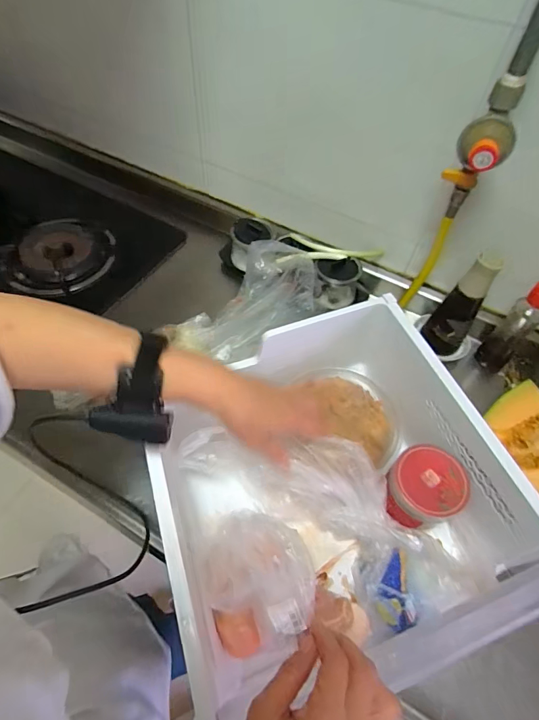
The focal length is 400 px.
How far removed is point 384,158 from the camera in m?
0.781

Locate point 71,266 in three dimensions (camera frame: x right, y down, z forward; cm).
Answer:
(-37.8, -17.9, 76.2)

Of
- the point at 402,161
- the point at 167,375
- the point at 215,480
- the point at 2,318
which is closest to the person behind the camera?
the point at 2,318

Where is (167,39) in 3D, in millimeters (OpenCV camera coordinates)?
(-194, -611, 762)

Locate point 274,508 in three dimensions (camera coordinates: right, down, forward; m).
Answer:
(0.006, 0.179, 0.482)

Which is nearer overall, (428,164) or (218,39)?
(218,39)

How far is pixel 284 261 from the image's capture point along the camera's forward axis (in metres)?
0.689

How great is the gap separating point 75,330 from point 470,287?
22.27 inches

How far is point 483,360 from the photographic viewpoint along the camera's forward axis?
73.7cm

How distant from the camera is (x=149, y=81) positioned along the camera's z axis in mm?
870

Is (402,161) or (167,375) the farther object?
(402,161)

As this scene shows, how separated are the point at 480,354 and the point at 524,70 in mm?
438

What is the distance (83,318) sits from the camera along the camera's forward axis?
1.054ft

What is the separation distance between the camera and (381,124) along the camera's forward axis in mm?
736

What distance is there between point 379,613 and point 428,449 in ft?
0.611

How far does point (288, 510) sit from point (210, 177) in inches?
26.86

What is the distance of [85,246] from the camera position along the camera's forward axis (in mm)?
772

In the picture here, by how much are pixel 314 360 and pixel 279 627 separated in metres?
0.324

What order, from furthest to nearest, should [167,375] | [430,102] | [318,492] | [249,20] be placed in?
[430,102] → [249,20] → [318,492] → [167,375]

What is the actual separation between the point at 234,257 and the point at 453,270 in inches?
16.83

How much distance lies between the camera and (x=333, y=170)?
2.649ft

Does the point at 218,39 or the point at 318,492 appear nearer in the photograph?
the point at 318,492

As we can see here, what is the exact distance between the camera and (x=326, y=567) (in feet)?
1.637
